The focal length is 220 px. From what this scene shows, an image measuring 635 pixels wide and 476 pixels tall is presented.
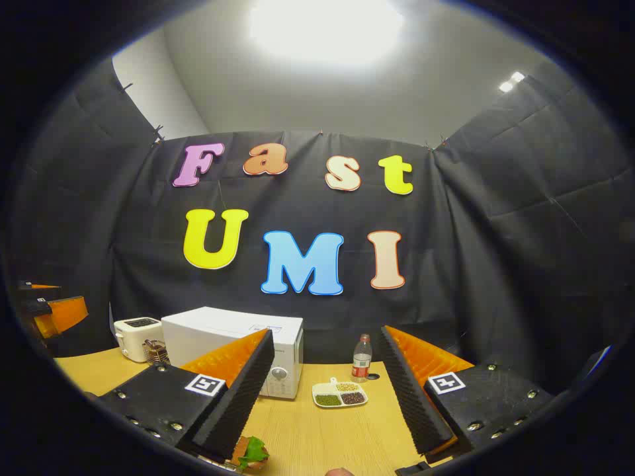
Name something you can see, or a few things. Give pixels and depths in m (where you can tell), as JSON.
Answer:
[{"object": "microwave oven", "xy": [217, 337], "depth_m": 0.465}, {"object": "plastic bottle", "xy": [362, 358], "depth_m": 0.593}, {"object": "green leaf", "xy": [250, 453]}]

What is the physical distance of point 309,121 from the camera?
7.344ft

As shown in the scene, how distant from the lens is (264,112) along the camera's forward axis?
210.4 centimetres

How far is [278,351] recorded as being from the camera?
0.458 m

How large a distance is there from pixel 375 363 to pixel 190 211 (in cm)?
117.6

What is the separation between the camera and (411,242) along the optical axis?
95.3 cm

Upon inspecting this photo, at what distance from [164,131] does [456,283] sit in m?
2.669

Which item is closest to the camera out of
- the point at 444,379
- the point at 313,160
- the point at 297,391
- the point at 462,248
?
the point at 444,379

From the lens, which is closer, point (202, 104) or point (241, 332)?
point (241, 332)

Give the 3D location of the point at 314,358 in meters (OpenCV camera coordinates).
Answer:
(-0.018, 0.588, 0.776)

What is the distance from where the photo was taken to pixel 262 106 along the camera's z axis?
6.552ft

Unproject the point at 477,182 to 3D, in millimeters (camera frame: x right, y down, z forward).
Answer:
(757, -309, 763)

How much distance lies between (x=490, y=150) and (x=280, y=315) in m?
1.278

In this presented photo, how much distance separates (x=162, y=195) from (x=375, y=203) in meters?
1.151

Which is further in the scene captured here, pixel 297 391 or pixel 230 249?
pixel 230 249

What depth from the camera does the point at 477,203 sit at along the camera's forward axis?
765 mm

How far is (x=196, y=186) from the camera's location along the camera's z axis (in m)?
0.955

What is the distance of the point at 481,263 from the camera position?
2.375 ft
